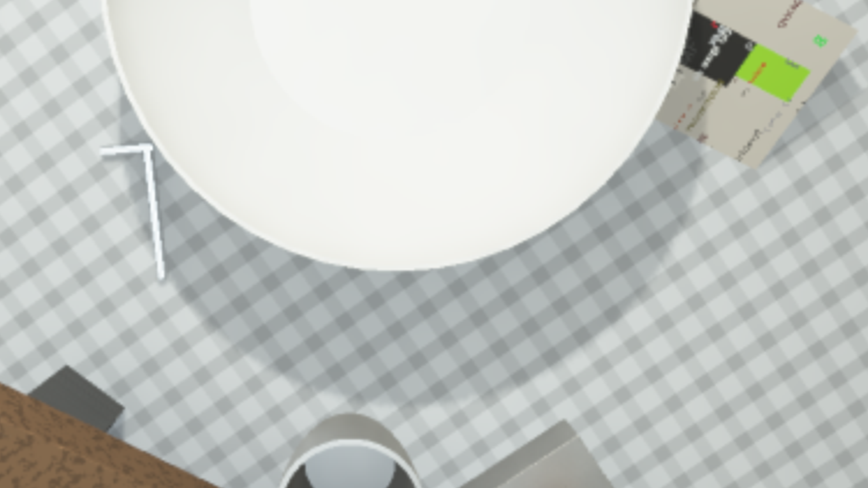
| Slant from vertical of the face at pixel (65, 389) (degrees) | 0° |
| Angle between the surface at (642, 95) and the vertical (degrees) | 21° |
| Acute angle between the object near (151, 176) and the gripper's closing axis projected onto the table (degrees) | 85° |
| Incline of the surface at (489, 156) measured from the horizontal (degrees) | 44° |
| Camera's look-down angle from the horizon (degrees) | 83° |
